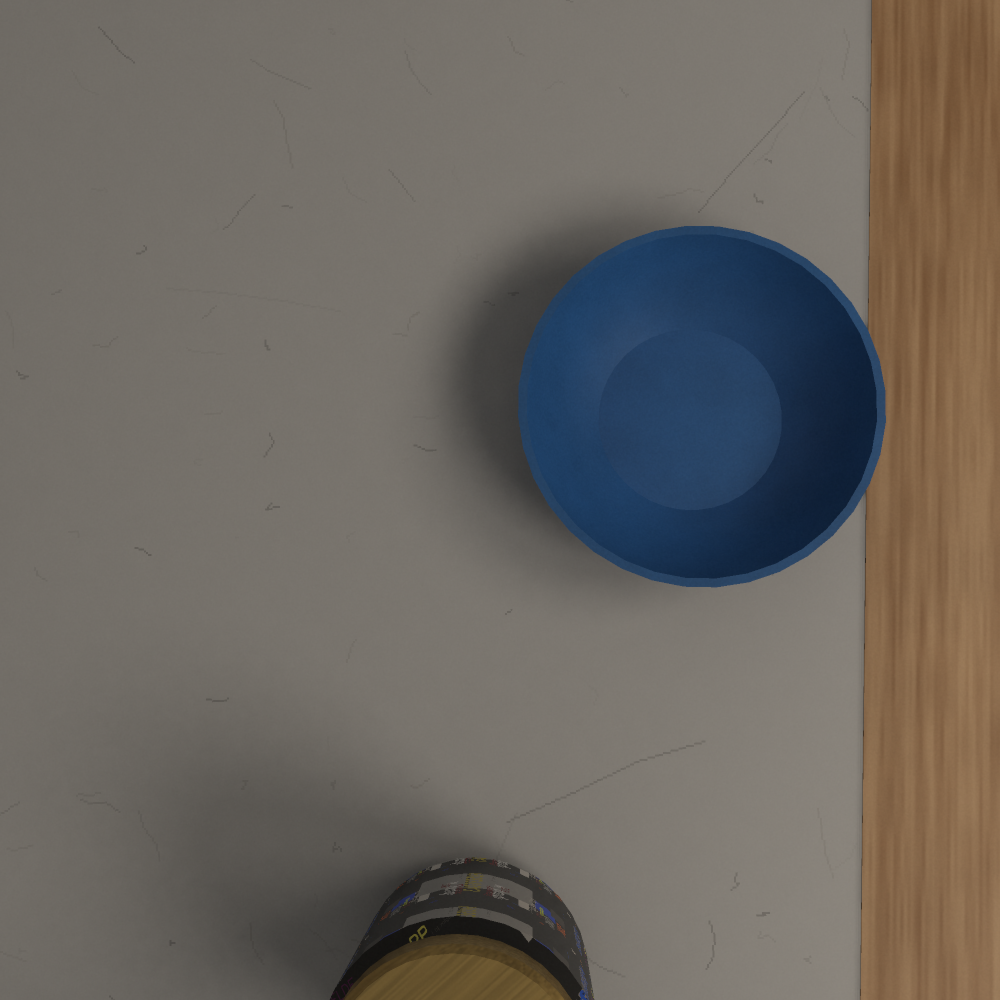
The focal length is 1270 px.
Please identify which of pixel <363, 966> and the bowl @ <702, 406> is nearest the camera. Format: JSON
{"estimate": "pixel <363, 966>"}
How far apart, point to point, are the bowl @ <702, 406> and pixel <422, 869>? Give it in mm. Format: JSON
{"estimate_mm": 194}
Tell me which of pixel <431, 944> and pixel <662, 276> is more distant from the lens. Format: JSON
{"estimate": "pixel <662, 276>"}
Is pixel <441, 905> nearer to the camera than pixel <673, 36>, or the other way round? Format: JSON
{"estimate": "pixel <441, 905>"}
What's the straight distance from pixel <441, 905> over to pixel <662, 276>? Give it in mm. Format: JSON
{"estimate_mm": 227}
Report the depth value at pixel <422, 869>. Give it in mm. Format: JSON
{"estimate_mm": 450}
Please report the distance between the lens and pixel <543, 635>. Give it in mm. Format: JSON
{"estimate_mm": 458}
